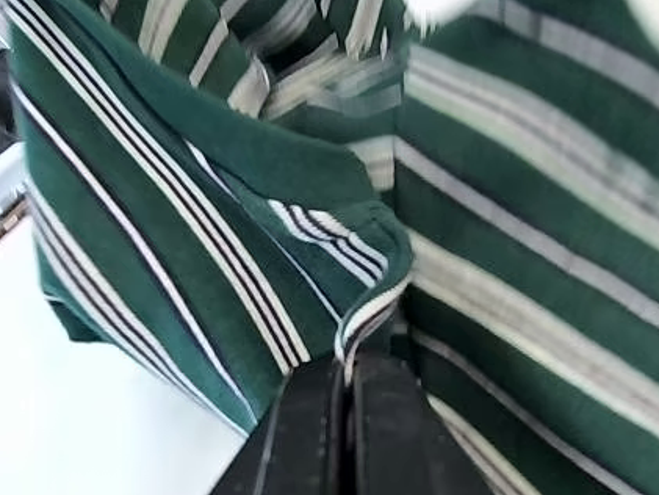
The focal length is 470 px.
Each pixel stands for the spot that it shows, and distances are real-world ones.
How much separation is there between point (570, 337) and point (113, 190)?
0.133 meters

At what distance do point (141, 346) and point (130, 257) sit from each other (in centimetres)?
2.6

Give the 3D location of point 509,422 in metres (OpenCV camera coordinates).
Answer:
(0.047, 0.045, 0.117)

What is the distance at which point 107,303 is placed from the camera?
0.143m

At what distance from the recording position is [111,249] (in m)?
0.142

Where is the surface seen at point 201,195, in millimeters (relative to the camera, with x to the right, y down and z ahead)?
(-35, -14, 137)

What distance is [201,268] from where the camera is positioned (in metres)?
0.133

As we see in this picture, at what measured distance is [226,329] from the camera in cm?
12.9

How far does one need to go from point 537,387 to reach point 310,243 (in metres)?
0.071

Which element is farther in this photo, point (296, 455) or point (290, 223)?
point (290, 223)

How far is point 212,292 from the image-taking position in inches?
5.17

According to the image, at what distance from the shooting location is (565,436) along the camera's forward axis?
0.113 m

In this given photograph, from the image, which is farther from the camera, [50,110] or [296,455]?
[50,110]

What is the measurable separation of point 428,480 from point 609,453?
82mm

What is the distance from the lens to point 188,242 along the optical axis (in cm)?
13.5

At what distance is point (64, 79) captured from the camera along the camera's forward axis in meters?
0.147

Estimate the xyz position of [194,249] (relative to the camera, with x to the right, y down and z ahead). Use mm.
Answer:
(-37, 1, 135)

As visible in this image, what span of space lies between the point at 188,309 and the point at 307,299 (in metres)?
0.033

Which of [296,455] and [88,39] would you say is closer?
[296,455]

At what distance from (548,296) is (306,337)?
0.221 ft

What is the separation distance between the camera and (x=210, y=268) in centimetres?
13.3
